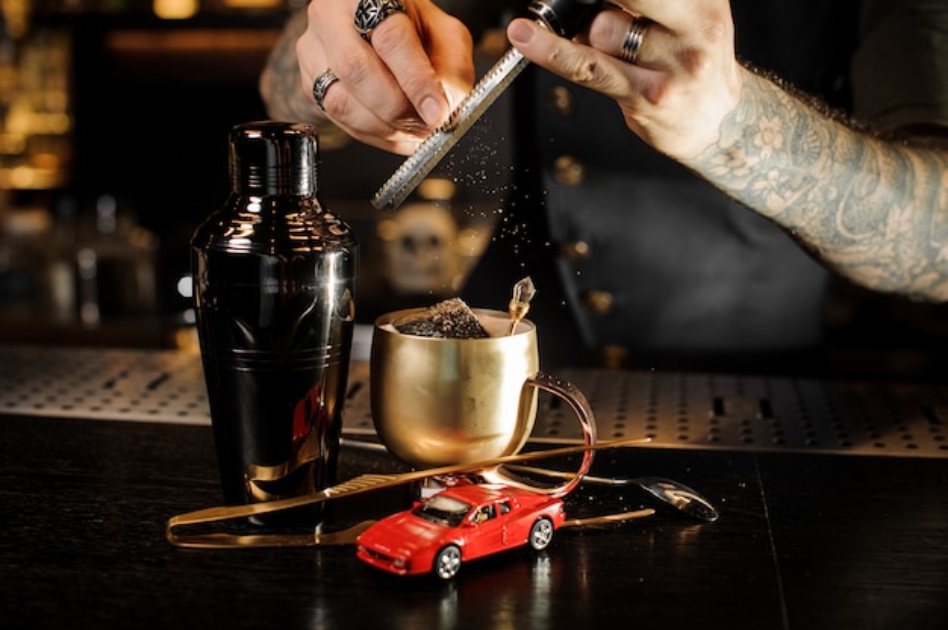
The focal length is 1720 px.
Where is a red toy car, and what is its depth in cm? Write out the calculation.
Pixel: (461, 529)
Edges: (358, 552), (562, 506)
Size in the image = √((562 − 358)² + (552 − 506)²) = 209 px
Real size ≈ 11.3 cm
Distance from the camera = focal length × real size ÷ size in the image = 1720 × 11.3 ÷ 209 = 93.0 cm
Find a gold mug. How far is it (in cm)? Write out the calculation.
Pixel: (464, 394)
Edges: (370, 380), (591, 412)
Size in the image = √((591 − 370)² + (412 − 380)²) = 223 px
Real size ≈ 12.9 cm
Distance from the camera = focal length × real size ÷ size in the image = 1720 × 12.9 ÷ 223 = 99.5 cm
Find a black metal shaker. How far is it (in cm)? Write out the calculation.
Pixel: (276, 318)
Edges: (273, 121), (276, 497)
Size in the image = √((276 − 273)² + (497 − 121)²) = 376 px
Real size ≈ 21.2 cm
Distance from the camera = focal length × real size ÷ size in the image = 1720 × 21.2 ÷ 376 = 97.0 cm
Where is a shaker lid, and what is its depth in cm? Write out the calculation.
Pixel: (274, 158)
Edges: (230, 156), (318, 159)
Size in the image = √((318 − 230)² + (159 − 156)²) = 88 px
Real size ≈ 5.0 cm
Distance from the camera = focal length × real size ÷ size in the image = 1720 × 5.0 ÷ 88 = 97.7 cm
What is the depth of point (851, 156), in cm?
131.5
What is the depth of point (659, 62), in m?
1.051
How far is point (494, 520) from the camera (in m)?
0.937
